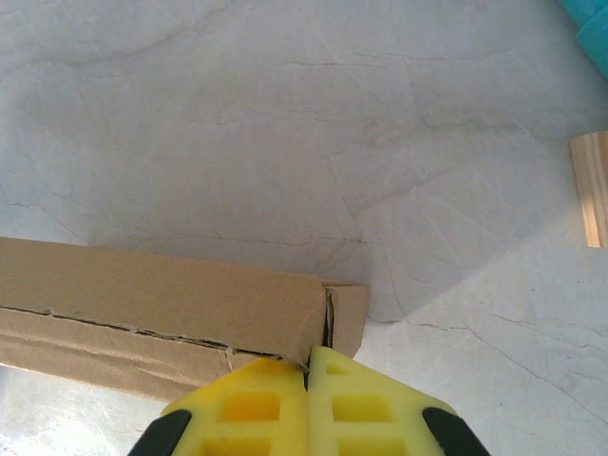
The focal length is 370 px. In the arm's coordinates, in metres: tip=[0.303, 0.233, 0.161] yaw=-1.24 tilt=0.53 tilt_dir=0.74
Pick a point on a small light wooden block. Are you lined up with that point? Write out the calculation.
Small light wooden block: pixel (590, 147)
Going straight down, the gripper lands at: (358, 289)
Offset right in the image ~ 0.123 m
Offset up in the image ~ 0.077 m
Image right, in the arm's axes = (cos(yaw), sin(yaw)) = (cos(-1.24), sin(-1.24)) = (0.325, -0.946)
Image up, in the arm's axes = (-sin(yaw), cos(yaw)) = (0.946, 0.325)
Move = offset right * image right + offset up * image up = 0.123 * (0.325, -0.946) + 0.077 * (0.946, 0.325) = (0.113, -0.091) m
Target = tip + move = (0.303, 0.233) + (0.113, -0.091) = (0.416, 0.142) m
Distance to move = sqrt(0.113**2 + (-0.091)**2) = 0.145 m
Lined up (within 0.02 m)? 0.145 >= 0.02, so no
